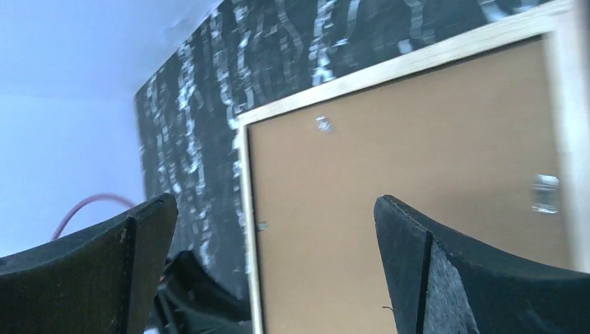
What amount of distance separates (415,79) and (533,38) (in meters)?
0.078

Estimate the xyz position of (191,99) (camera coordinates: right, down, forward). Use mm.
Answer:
(-165, -107, 565)

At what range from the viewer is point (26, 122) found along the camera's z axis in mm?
686

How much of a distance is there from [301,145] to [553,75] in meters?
0.219

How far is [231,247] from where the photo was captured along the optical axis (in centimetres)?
49.2

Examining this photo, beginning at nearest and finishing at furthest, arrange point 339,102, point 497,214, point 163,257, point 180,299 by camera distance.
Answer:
point 163,257 → point 497,214 → point 339,102 → point 180,299

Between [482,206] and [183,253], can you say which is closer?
[482,206]

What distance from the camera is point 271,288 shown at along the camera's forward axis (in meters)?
0.416

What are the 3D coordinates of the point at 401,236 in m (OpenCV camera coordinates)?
(0.034, 0.023, 0.116)

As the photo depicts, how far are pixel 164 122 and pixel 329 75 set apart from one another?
0.420 m

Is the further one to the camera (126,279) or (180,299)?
(180,299)

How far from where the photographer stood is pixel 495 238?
22.9cm

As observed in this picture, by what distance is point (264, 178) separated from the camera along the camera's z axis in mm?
415

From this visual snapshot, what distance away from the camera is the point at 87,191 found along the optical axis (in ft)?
2.389

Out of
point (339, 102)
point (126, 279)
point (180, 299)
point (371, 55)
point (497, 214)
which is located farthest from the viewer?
point (180, 299)

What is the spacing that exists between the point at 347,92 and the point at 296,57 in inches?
3.58

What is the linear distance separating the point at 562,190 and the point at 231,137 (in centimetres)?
36.8

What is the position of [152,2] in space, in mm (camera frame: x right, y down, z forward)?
(-192, -223, 473)

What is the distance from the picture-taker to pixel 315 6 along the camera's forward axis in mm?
349

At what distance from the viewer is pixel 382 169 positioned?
295mm

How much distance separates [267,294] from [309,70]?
0.856ft

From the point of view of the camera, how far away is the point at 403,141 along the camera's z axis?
279 mm

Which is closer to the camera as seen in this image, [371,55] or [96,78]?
[371,55]
